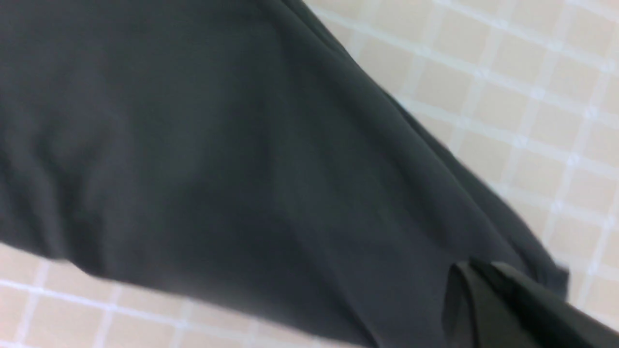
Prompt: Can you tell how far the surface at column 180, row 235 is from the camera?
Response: around 279 mm

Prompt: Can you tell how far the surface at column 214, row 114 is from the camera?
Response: around 278 mm

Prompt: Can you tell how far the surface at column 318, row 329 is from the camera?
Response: around 302 mm

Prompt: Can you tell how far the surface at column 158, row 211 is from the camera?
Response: around 274 mm

